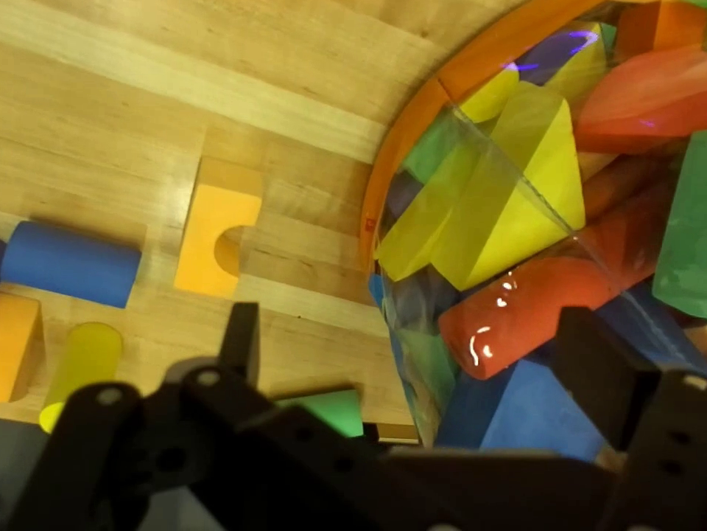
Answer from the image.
**Could you tell me whether the short blue cylinder would fit into a gap 8.5 cm wide?**
yep

**depth check: the short blue cylinder vs the yellow wedge, which is farther**
the short blue cylinder

